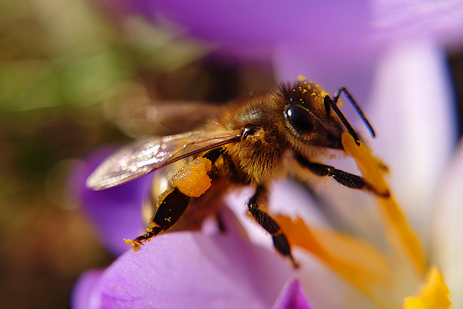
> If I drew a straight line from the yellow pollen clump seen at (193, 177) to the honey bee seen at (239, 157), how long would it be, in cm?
0.3 centimetres
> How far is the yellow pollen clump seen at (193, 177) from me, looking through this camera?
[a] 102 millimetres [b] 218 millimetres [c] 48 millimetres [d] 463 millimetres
c
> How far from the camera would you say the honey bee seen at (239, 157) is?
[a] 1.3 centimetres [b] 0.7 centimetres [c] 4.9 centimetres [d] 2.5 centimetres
c
